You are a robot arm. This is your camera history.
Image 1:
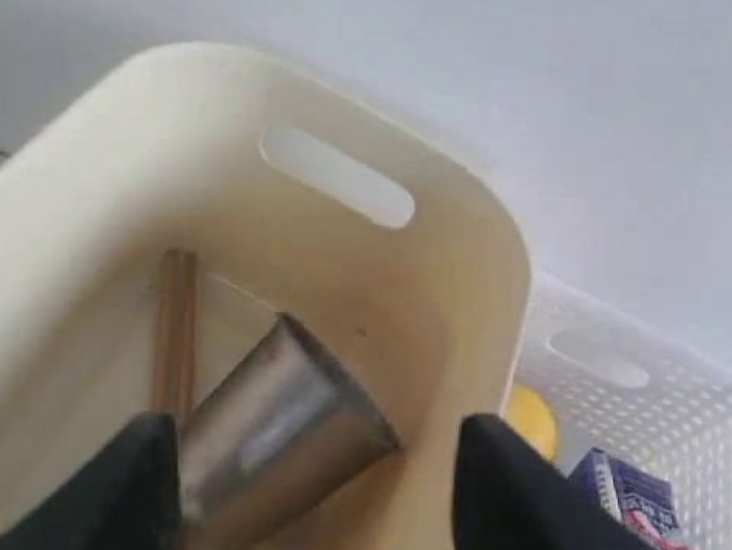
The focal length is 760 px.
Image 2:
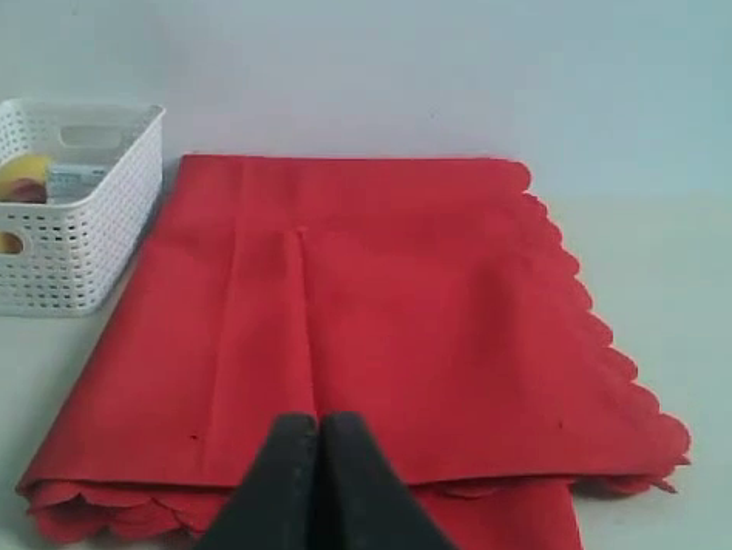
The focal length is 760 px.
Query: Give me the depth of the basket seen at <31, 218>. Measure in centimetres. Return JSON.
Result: {"estimate_cm": 47.1}
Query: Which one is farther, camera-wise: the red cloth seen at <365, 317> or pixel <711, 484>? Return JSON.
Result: {"estimate": "red cloth seen at <365, 317>"}
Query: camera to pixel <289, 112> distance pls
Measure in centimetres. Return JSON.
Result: {"estimate_cm": 66.4}
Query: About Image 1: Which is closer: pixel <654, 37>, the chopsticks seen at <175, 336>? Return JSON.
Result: {"estimate": "pixel <654, 37>"}
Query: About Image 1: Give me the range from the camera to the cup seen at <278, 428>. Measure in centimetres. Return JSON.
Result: {"estimate_cm": 29.3}
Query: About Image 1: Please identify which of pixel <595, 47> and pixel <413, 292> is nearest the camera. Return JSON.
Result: {"estimate": "pixel <595, 47>"}
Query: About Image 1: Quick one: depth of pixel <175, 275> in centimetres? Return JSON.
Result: {"estimate_cm": 40.4}
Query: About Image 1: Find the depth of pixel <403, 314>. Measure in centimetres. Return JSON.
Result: {"estimate_cm": 37.5}
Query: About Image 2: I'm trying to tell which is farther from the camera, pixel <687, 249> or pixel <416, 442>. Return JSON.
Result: {"estimate": "pixel <687, 249>"}
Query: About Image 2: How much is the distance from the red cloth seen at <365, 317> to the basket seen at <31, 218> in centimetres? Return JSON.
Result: {"estimate_cm": 22.3}
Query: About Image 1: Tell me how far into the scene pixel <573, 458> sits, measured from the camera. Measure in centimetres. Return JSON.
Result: {"estimate_cm": 43.0}
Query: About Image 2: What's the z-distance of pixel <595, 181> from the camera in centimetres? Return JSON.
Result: {"estimate_cm": 70.6}
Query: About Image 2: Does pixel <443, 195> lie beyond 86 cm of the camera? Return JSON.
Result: {"estimate": false}
